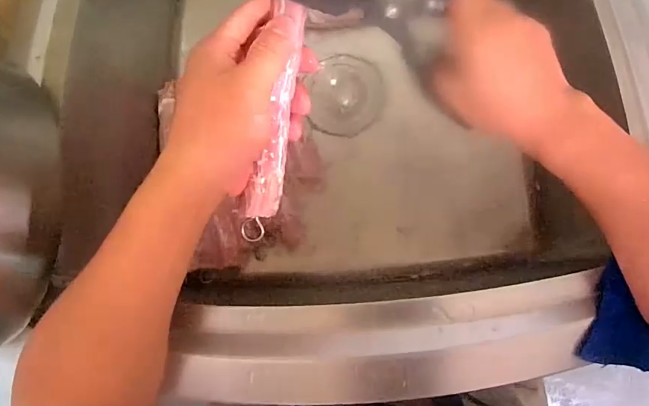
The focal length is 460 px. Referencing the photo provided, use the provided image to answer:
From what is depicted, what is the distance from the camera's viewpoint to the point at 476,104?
305mm

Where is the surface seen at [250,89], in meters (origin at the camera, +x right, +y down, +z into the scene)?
(-0.044, -0.065, 0.260)

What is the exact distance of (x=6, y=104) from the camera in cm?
26.6

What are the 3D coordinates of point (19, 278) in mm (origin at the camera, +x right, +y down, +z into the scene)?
(-195, 61, 250)

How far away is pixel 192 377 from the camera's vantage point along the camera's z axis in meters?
0.521

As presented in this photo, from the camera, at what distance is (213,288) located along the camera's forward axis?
535 millimetres

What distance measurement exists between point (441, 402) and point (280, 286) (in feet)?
0.747

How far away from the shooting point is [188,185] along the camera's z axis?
26.2 centimetres

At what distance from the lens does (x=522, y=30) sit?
28.0 cm

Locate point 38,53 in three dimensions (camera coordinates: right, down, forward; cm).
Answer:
(-28.4, -13.1, 37.2)

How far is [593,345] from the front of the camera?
0.977 feet

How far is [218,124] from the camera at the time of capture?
0.259 m

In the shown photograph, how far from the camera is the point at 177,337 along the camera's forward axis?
543 mm
